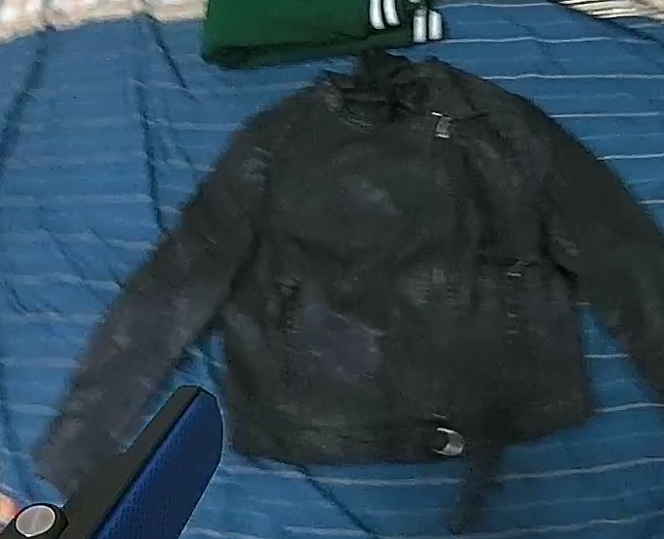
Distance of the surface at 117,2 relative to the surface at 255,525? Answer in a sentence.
I get 75.4 cm.
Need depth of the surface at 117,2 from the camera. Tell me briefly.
About 83.1 cm from the camera.
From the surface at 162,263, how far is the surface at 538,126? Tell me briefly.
Close to 45.1 cm.
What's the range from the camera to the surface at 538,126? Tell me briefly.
62.2 cm or so.
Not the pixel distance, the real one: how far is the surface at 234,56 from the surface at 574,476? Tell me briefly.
Around 63.2 cm.
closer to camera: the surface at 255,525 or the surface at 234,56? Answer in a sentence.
That would be the surface at 255,525.
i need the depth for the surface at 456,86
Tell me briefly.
65.4 cm, roughly.
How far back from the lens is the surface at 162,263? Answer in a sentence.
I'd estimate 67.3 cm.
